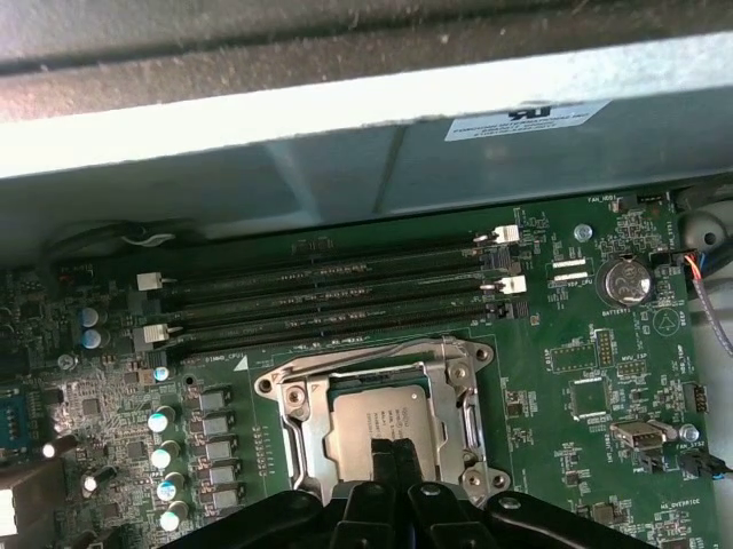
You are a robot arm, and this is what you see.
- How far is it from the cpu cover @ column 441, row 372 over to the point at column 566, row 118?
A: 26cm B: 12cm C: 6cm
- B
- How far away from the viewer does the cpu cover @ column 441, row 372 sit?
A: 58cm B: 19cm C: 33cm D: 11cm
- B
- Work out how far the point at column 615, row 483 is from the camera's viewpoint.
A: 75cm B: 20cm C: 39cm
- B
